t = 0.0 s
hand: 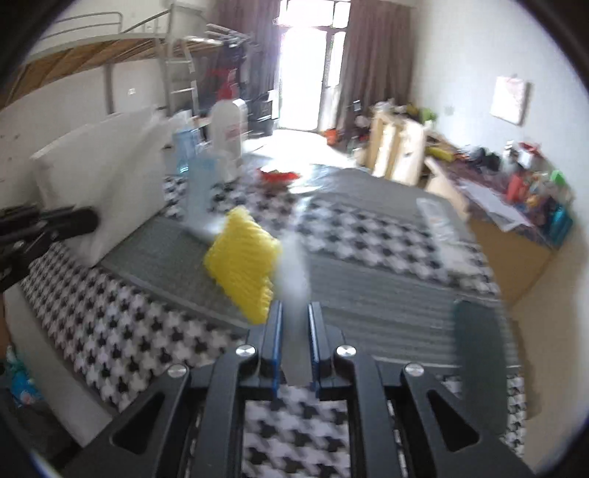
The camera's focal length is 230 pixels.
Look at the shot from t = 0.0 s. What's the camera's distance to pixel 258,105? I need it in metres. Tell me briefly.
The depth is 2.54 m.
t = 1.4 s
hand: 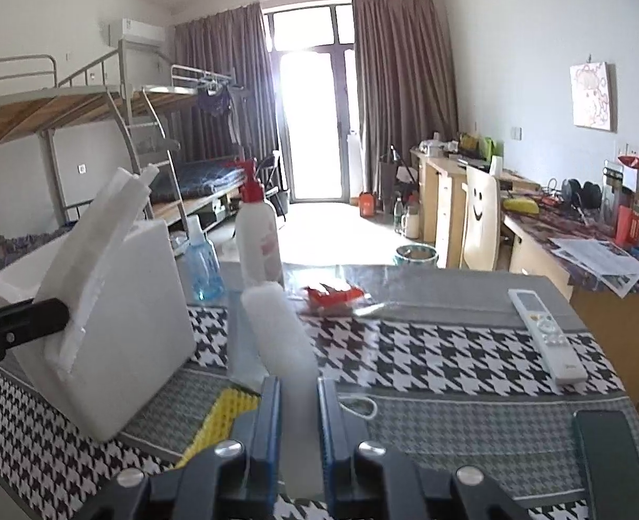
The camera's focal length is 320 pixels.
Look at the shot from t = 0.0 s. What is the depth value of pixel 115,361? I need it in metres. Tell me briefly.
0.14 m or so.
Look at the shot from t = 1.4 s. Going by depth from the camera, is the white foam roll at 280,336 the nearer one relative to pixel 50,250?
Yes
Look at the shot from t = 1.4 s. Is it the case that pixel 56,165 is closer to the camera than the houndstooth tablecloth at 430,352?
No
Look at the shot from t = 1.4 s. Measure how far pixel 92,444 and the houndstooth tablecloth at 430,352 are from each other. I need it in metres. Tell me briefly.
I'd say 0.37 m.
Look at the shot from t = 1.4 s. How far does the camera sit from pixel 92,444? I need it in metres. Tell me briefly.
0.22 m from the camera.
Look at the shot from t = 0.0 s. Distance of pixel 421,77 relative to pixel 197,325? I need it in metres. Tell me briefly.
About 3.44 m.
